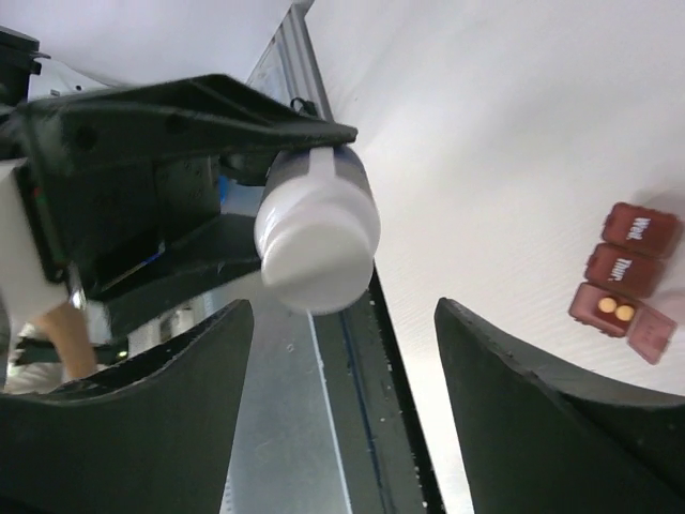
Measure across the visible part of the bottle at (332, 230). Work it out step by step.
Real size: about 4.6 cm
Edges: (255, 230), (379, 230)
Size in the image = 379 - 255 = 124 px
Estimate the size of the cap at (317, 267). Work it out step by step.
Real size: about 4.1 cm
Edges: (317, 203), (317, 314)
Size in the image = 314 - 203 = 111 px
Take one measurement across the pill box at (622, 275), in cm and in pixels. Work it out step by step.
Real size: about 2.7 cm
Edges: (617, 291), (631, 251)
Size in the image = sqrt((631 - 617)^2 + (291 - 251)^2) = 42 px
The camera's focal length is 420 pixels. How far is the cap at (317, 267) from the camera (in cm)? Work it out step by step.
Distance = focal length * real size / size in the image = 420 * 4.1 / 111 = 15.5 cm
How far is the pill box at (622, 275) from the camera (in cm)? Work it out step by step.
Distance = focal length * real size / size in the image = 420 * 2.7 / 42 = 27.0 cm
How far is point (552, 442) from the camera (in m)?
0.066
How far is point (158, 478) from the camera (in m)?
0.078
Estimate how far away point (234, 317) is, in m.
0.128
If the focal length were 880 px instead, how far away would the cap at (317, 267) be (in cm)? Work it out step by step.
Distance = focal length * real size / size in the image = 880 * 4.1 / 111 = 32.5 cm
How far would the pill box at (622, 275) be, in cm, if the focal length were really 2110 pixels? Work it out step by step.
Distance = focal length * real size / size in the image = 2110 * 2.7 / 42 = 135.6 cm
